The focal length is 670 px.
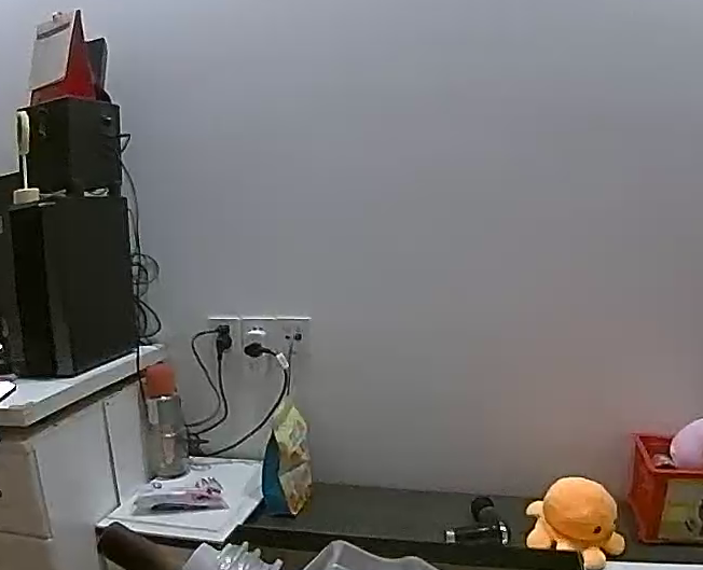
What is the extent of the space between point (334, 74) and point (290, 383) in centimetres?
69.9

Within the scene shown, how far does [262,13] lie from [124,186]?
515 mm

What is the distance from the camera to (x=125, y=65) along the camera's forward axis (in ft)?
4.981

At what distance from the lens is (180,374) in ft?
5.045

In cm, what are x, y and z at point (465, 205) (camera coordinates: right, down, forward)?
(23.6, -17.2, 138.3)

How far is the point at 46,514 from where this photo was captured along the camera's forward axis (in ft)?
3.499

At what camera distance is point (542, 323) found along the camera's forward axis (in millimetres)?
1368

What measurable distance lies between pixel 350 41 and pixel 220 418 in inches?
36.02

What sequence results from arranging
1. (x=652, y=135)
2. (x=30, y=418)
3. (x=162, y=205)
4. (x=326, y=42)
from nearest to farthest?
(x=30, y=418) → (x=652, y=135) → (x=326, y=42) → (x=162, y=205)

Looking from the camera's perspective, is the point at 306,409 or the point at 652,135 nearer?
the point at 652,135

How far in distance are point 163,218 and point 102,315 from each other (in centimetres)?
28.8

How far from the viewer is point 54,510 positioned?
42.82 inches

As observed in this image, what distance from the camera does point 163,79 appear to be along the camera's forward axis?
1.501 meters

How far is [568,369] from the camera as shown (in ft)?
4.465

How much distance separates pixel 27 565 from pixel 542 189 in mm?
1276

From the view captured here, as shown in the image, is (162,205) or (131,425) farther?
(162,205)

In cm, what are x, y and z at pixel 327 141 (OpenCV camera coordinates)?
(-5.1, -31.5, 143.2)

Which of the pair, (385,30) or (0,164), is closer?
(385,30)

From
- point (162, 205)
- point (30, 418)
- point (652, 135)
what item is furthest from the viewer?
point (162, 205)

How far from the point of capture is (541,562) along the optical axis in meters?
0.453

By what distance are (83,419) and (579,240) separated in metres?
1.066

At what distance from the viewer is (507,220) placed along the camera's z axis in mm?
1367

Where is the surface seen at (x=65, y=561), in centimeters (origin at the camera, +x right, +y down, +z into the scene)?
(-55.0, 50.5, 110.1)
